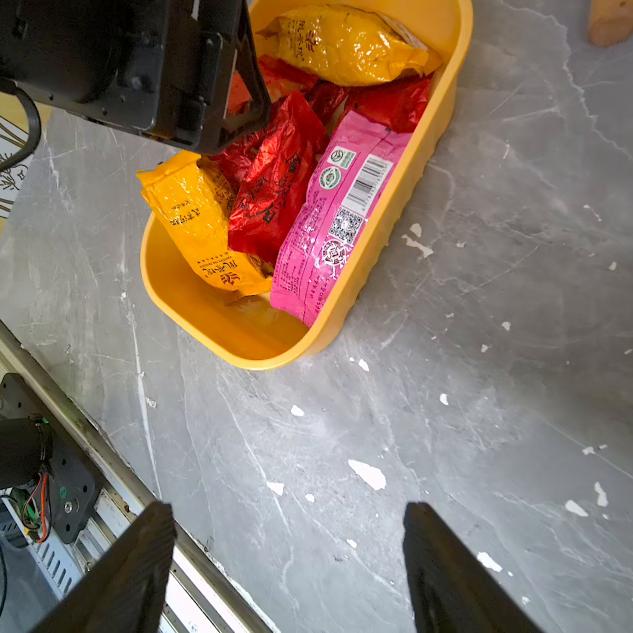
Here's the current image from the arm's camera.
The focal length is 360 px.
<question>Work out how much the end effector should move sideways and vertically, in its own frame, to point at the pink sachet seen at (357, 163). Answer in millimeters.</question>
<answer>46 millimeters right, 70 millimeters up</answer>
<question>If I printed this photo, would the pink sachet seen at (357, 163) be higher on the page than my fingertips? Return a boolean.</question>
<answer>true</answer>
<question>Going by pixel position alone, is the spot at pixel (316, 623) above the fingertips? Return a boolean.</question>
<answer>false</answer>
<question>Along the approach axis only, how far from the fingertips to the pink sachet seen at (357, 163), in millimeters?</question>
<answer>172 millimeters</answer>
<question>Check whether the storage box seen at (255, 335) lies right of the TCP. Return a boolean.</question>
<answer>false</answer>
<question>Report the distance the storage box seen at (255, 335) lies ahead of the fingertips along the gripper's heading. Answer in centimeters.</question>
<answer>17.9 centimeters</answer>
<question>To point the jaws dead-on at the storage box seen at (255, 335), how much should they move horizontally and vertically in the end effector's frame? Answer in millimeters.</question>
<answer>20 millimeters left, 47 millimeters down</answer>
